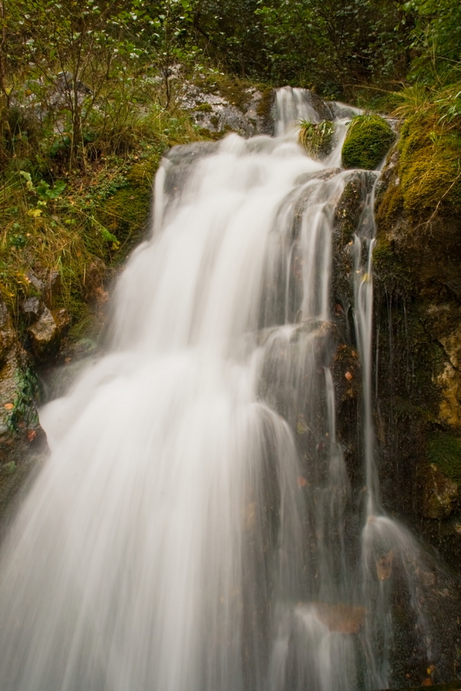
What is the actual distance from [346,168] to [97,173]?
3.23 m

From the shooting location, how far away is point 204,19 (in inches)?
423

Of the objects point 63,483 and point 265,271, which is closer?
point 63,483

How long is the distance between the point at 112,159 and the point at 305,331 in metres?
4.04

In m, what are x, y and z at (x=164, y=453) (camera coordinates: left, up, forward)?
(0.50, -0.81, 3.25)

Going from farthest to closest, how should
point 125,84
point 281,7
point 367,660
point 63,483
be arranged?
point 281,7, point 125,84, point 63,483, point 367,660

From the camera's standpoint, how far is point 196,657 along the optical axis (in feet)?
8.39

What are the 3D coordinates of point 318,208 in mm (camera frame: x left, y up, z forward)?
(-835, 1305, 4133)

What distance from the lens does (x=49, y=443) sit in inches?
136

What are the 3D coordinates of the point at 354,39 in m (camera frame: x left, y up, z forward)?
(-2.86, 7.08, 10.03)

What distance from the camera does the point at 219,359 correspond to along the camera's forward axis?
4.08 m

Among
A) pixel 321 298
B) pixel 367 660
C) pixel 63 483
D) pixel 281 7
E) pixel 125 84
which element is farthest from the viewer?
pixel 281 7

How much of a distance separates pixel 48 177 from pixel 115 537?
4.80 m

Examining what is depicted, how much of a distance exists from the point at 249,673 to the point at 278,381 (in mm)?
1900

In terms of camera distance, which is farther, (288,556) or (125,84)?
(125,84)

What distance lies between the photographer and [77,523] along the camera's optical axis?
2959mm

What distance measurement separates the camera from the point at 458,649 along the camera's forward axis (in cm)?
266

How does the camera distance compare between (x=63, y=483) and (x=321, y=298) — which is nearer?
(x=63, y=483)

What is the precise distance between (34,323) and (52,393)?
71 centimetres

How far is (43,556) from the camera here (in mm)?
2834

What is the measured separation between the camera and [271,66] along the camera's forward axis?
1111 cm

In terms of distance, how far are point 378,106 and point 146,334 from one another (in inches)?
284

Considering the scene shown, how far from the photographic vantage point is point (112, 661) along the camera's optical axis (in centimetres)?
254
